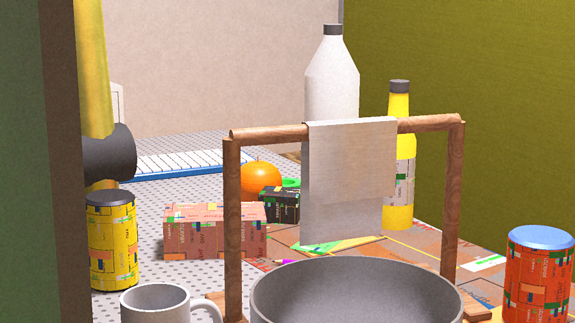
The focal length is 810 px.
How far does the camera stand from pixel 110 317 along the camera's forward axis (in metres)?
0.965

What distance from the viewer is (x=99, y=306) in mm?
996

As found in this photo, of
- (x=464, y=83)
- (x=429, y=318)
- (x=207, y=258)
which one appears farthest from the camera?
(x=464, y=83)

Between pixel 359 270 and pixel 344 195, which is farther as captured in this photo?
pixel 344 195

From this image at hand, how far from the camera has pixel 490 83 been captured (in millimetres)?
1621

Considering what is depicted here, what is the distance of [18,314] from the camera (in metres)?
0.647

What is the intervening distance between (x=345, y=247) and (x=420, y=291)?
1.207ft

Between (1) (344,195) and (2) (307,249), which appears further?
(2) (307,249)

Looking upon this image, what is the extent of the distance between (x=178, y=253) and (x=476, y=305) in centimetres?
41.6

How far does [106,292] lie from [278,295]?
0.304 metres

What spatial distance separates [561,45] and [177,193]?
73.9 cm

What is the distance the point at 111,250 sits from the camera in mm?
1014

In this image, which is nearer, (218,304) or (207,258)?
(218,304)

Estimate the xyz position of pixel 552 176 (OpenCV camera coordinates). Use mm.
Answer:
(495, 28, 1509)

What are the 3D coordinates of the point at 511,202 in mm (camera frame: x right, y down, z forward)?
(447, 81, 1611)

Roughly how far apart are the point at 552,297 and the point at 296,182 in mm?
620

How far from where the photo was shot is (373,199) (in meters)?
0.978

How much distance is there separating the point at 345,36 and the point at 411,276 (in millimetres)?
1302

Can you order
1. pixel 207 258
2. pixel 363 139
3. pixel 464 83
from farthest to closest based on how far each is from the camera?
pixel 464 83 > pixel 207 258 > pixel 363 139

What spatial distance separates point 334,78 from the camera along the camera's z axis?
1.238 m

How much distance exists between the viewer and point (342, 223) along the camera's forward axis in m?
0.972

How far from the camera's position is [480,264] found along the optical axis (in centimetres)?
113.0

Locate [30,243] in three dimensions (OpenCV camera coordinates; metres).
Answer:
(-0.179, 0.057, 0.563)
